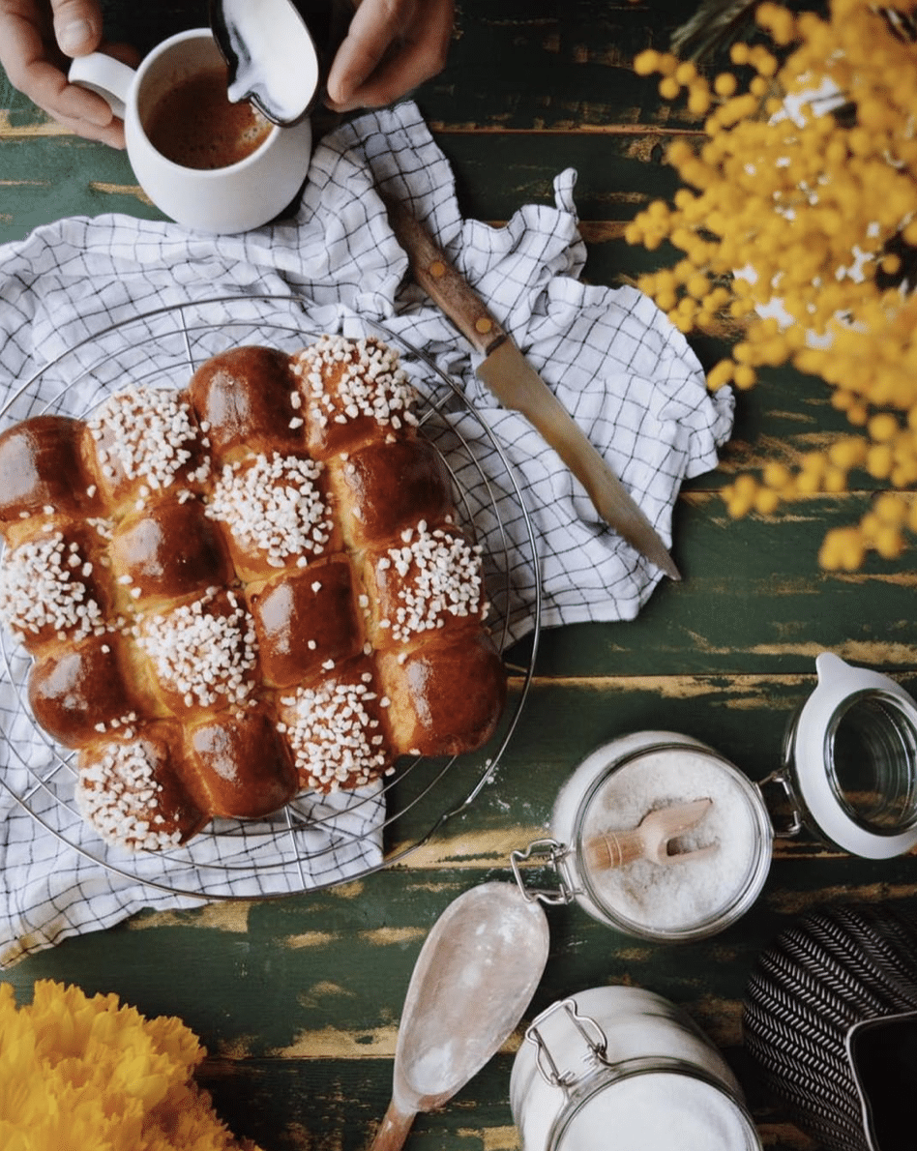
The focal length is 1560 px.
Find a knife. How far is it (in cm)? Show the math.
Position in the image: (526, 387)
Edge pixels: (388, 200), (674, 576)
Size in the image = √((674 - 388)² + (576 - 200)²) = 472 px
True size ≈ 24.5 cm
Distance from the camera = focal length · true size / size in the image = 1560 · 24.5 / 472 = 81.0 cm
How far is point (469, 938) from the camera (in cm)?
79.8
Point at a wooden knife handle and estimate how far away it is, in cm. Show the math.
Position in the image: (444, 280)
Edge pixels: (386, 199), (493, 347)
Size in the image = √((493 - 386)² + (347 - 199)²) = 183 px
True size ≈ 9.5 cm
Distance from the camera = focal length · true size / size in the image = 1560 · 9.5 / 183 = 81.0 cm
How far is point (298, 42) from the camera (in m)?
0.723
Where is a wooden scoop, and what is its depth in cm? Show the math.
Position in the image: (650, 838)
Edge pixels: (588, 859), (712, 804)
Size in the image = √((712 - 588)² + (859 - 804)²) = 136 px
True size ≈ 6.5 cm
Distance from the camera = focal length · true size / size in the image = 1560 · 6.5 / 136 = 74.6 cm
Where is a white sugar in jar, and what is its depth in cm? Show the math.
Position in the image: (653, 880)
Edge pixels: (515, 853), (770, 853)
Size in the image = 770 - 515 = 255 px
True size ≈ 12.5 cm
Distance from the camera = focal length · true size / size in the image = 1560 · 12.5 / 255 = 76.5 cm
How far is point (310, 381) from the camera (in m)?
0.755
